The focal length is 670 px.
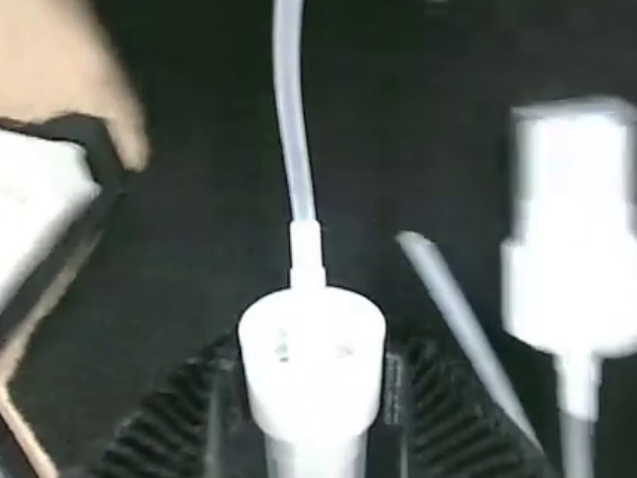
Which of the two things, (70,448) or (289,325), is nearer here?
(289,325)

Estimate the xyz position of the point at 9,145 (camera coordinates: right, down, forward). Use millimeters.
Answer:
(-56, -17, 126)

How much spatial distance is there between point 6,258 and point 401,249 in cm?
7.5

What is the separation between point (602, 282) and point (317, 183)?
0.182 feet

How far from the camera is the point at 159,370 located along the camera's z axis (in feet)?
0.48

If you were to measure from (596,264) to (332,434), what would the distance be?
55mm

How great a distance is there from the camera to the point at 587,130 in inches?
4.63

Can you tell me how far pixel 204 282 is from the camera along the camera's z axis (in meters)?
0.14

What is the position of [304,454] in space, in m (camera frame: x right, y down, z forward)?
(-0.003, 0.038, 0.119)

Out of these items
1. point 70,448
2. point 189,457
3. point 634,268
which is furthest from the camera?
point 70,448

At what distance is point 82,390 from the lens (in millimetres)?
151

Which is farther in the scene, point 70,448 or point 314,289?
point 70,448

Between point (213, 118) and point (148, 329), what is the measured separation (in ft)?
0.16

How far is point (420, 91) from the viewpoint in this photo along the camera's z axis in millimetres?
125

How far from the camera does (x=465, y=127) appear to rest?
0.13 m

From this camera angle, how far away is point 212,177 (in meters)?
0.13

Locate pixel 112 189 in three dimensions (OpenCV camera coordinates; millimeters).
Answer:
(-40, -10, 134)

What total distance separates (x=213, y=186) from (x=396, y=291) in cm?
4.2

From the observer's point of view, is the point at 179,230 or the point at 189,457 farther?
the point at 179,230

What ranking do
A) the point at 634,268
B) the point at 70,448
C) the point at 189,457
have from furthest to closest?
the point at 70,448 > the point at 634,268 > the point at 189,457

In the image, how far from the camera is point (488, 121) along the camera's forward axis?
0.412ft

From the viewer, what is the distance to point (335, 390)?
0.12m

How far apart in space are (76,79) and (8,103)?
15mm
